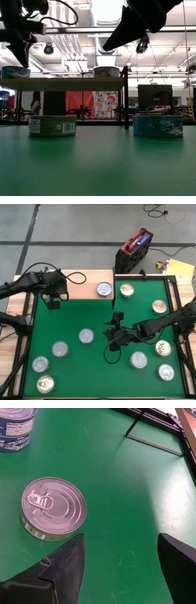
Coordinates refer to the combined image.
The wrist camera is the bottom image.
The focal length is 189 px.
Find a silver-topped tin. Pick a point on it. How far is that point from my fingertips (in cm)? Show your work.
Where the fingertips would meet: pixel (126, 542), depth ≈ 10.9 cm
Silver-topped tin: pixel (52, 507), depth ≈ 24.7 cm
Ahead = object depth − fingertip depth = 24.7 − 10.9 = 13.8 cm
Right of the fingertips ≈ -8.4 cm
Down from the fingertips ≈ -2.3 cm
Straight-line distance = √(ahead² + right² + down²) = √(13.8² + (-8.4)² + (-2.3)²) = 16.3 cm
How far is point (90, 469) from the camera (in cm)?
35.6
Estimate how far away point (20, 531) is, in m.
0.244
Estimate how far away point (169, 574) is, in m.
0.093
